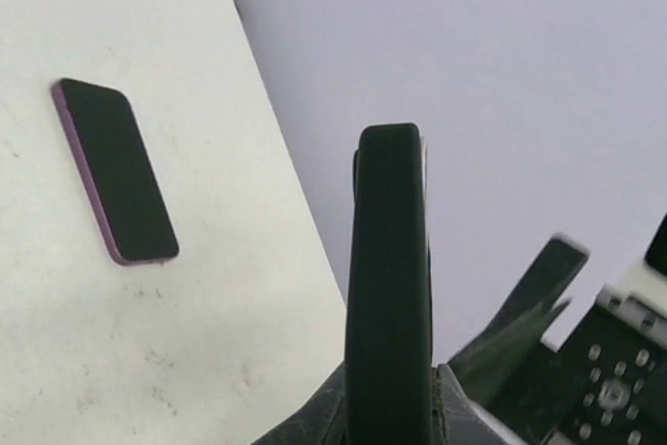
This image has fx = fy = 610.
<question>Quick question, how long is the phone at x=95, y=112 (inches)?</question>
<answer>5.8 in.</answer>
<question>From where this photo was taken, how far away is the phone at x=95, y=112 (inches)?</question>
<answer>That's 18.4 in.</answer>
